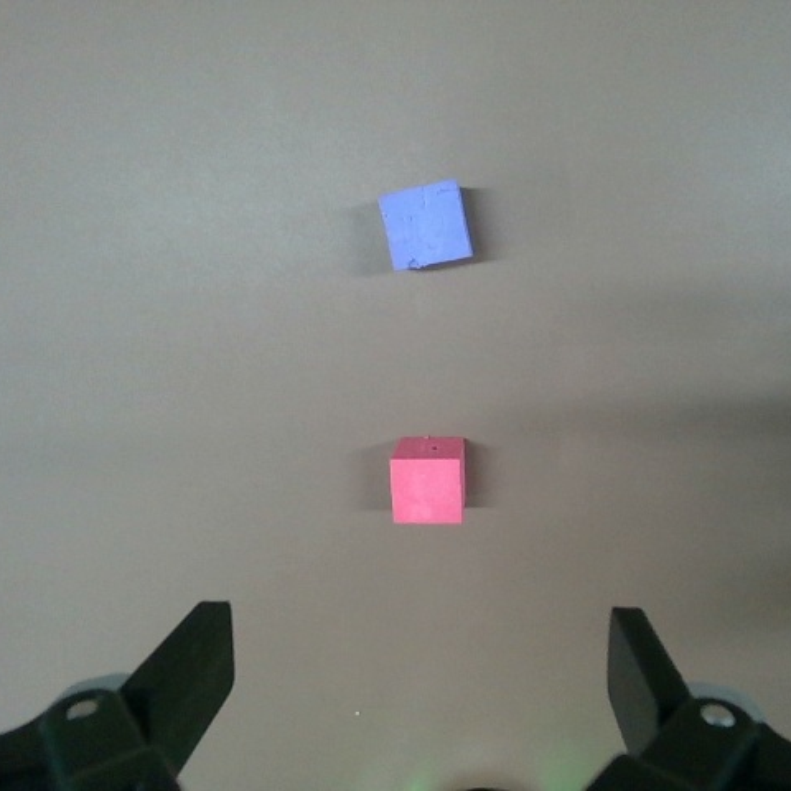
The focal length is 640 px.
Check whether the end effector's approach axis comes within 3 centimetres of the red-pink cube at (425,480). (Y/N)
N

Teleop check — nudging the hand 20 centimetres forward, would it still be short of the red-pink cube at (425,480)? (Y/N)
Y

Based on the wrist camera, what up or down move of the end effector aligns it with the purple-blue cube at (425,224)? Reply in plain English.
Nudge it 17.0 centimetres up.

How far should the end effector advance along its axis to be level with the purple-blue cube at (425,224)? Reply in plain English.
The purple-blue cube at (425,224): 34.5 centimetres.

